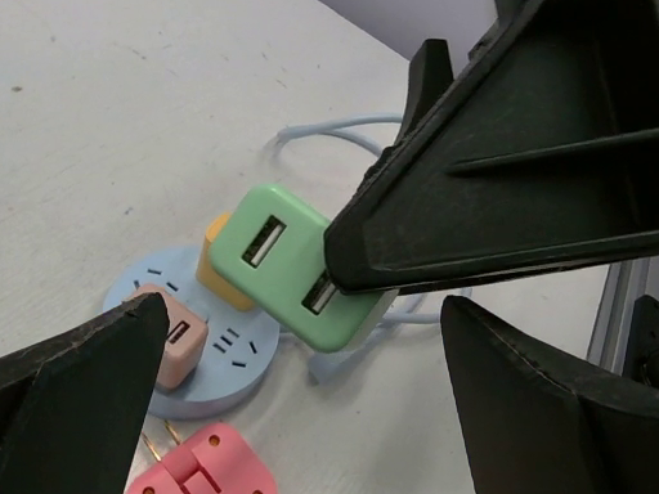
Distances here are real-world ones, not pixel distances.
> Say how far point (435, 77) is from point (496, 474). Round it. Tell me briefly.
About 0.15m, straight-line.
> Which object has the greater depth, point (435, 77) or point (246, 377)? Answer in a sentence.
Point (246, 377) is further away.
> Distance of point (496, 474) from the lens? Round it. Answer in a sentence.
It's roughly 0.10m from the lens.
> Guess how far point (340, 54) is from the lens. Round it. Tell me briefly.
0.57m from the camera.
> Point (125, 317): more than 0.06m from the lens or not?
yes
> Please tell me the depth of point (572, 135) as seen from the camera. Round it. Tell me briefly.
Approximately 0.12m.
